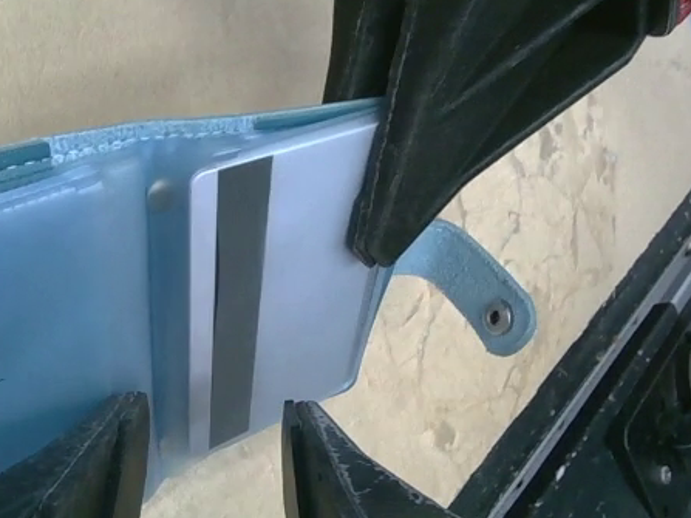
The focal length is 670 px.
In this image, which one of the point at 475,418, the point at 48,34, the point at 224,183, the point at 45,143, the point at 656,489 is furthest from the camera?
the point at 656,489

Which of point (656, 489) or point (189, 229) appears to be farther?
point (656, 489)

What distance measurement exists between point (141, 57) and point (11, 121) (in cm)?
5.2

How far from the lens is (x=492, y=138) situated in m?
0.17

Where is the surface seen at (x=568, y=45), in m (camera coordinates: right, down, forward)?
(0.050, -0.049, 0.166)

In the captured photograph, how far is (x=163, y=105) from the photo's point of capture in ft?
0.72

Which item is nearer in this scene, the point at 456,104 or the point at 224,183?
the point at 224,183

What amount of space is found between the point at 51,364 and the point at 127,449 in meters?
0.02

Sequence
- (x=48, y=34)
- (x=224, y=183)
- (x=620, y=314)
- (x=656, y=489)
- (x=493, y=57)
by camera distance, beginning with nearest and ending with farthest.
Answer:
(x=224, y=183)
(x=493, y=57)
(x=48, y=34)
(x=656, y=489)
(x=620, y=314)

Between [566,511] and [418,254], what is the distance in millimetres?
204

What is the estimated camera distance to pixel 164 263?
134mm

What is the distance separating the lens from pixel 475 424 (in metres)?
0.30

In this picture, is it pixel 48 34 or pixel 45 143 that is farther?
pixel 48 34

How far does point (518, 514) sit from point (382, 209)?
0.21m

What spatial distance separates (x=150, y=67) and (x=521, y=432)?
0.767 feet

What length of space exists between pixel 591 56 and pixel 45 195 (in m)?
0.13

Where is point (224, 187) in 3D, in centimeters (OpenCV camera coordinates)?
(-2.4, -1.4, 13.0)

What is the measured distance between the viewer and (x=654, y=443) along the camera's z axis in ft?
1.26

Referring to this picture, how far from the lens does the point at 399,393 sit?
272 millimetres

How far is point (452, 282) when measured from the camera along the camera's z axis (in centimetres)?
18.8

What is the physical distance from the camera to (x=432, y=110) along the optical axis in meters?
0.15

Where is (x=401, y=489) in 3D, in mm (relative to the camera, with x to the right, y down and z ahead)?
(7, 32, 92)

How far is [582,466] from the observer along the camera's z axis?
348mm
